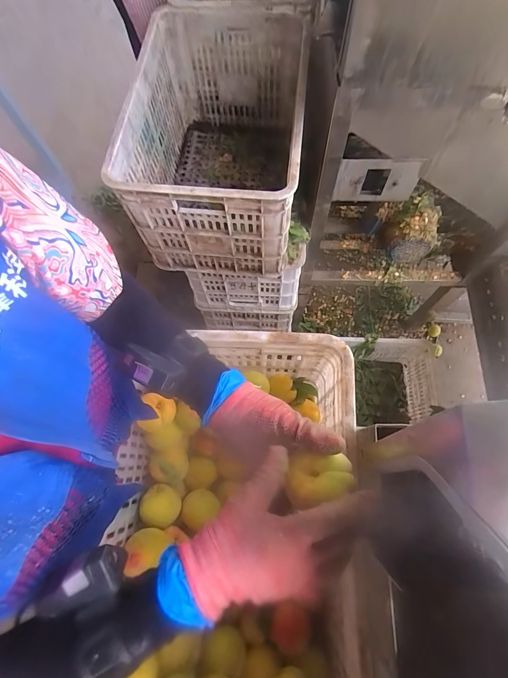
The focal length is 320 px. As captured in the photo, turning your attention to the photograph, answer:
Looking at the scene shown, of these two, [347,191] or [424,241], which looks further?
[424,241]

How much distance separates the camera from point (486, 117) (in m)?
0.63

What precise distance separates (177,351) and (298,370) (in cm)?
29.2

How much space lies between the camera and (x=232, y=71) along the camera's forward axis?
847 millimetres

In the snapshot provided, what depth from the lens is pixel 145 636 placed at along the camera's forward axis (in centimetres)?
24.0

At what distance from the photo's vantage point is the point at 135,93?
0.67 meters

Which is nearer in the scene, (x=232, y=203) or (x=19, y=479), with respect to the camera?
(x=19, y=479)

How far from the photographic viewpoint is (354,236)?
113.1 centimetres

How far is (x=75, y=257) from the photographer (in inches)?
10.91

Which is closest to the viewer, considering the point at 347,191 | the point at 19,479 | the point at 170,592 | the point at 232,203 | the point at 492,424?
the point at 492,424

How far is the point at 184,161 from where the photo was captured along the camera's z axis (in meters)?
0.95

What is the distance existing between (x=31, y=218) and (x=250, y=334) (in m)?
0.29

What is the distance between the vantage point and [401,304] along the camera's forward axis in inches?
61.01

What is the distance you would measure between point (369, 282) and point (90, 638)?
110.1 cm

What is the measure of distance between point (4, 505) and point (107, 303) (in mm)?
207

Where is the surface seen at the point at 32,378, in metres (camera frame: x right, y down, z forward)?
(-0.146, 0.026, 0.213)

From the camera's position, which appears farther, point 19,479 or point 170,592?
point 170,592

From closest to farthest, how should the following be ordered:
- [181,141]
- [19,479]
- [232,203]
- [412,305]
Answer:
[19,479], [232,203], [181,141], [412,305]

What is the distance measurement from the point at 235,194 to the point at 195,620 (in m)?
0.58

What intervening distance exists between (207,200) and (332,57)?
1.327 ft

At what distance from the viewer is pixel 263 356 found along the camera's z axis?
20.58 inches

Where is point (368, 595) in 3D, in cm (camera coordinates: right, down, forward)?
(14.5, 32.3, 38.0)

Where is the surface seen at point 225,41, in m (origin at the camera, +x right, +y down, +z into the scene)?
(-0.067, -0.709, 0.803)
